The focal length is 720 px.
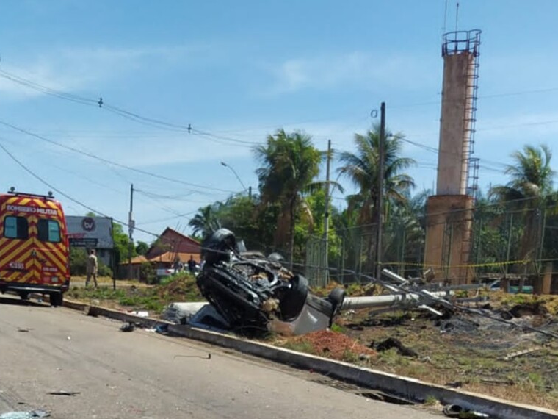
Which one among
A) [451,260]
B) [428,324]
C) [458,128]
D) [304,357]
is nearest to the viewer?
[304,357]

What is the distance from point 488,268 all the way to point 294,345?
1165cm

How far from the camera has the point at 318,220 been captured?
61.8m

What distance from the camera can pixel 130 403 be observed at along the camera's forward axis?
299 inches

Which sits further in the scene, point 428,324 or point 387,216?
point 387,216

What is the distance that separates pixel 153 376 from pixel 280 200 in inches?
1317

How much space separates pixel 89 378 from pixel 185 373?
137cm

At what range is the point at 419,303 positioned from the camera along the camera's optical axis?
16733 millimetres

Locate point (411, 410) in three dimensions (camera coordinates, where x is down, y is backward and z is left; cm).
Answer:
(226, -812, -149)

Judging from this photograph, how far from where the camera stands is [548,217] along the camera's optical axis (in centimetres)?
1996

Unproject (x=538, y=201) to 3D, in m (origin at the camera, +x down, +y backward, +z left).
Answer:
(-0.25, -21.52, -7.70)

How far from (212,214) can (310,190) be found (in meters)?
30.2

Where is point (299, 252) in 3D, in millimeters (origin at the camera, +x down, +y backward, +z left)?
(3084, -51785, -1500)

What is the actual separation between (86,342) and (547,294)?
14.0 m

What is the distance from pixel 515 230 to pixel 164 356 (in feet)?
43.6

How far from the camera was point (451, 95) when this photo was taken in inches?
1537

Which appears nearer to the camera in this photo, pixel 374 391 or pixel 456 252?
pixel 374 391

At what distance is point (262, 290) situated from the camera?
1363 centimetres

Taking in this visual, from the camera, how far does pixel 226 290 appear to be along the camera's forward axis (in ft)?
44.8

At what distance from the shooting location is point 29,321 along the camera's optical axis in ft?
50.1

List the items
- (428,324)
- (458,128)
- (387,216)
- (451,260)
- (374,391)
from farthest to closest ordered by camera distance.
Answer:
(387,216) → (458,128) → (451,260) → (428,324) → (374,391)

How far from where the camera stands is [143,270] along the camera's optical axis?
54793 mm

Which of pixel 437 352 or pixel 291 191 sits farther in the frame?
pixel 291 191
